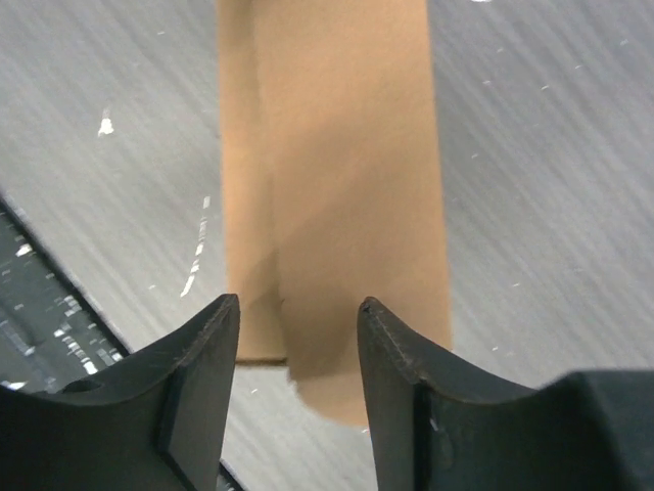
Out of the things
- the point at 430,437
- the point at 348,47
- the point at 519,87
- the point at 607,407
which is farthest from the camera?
the point at 519,87

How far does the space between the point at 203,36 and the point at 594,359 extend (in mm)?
387

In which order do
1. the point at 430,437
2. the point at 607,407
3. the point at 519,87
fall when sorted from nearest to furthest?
1. the point at 607,407
2. the point at 430,437
3. the point at 519,87

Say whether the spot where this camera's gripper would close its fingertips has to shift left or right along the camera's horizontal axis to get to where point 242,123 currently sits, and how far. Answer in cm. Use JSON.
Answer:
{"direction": "left", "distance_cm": 1.9}

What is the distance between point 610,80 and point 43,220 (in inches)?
17.54

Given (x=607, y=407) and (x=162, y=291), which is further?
(x=162, y=291)

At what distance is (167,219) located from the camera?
0.34 m

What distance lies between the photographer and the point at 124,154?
0.34m

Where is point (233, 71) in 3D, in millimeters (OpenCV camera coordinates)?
(-34, -62, 157)

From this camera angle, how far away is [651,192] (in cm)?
33.9

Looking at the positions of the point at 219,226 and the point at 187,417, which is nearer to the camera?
the point at 187,417

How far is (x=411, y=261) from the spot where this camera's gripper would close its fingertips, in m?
0.04

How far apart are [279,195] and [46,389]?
0.31 meters

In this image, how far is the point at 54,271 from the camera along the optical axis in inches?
13.50

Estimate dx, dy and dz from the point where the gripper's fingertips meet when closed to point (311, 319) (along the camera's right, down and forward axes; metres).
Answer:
(0.005, 0.007, 0.010)

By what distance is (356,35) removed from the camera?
152mm

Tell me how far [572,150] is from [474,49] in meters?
0.10

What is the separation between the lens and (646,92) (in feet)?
1.10

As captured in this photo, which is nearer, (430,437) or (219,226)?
(430,437)

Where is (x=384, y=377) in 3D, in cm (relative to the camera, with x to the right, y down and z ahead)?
(1.3, 2.9, 9.9)

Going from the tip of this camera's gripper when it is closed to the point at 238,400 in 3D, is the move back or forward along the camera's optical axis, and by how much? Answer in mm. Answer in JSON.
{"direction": "forward", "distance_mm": 200}

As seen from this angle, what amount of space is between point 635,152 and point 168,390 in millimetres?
378

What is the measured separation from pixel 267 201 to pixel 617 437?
136 millimetres

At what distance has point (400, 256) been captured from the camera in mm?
157

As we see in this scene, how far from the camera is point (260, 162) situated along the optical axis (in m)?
0.16

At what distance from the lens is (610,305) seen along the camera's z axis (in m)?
0.34

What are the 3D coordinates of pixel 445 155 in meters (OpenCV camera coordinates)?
(0.088, -0.067, 0.337)
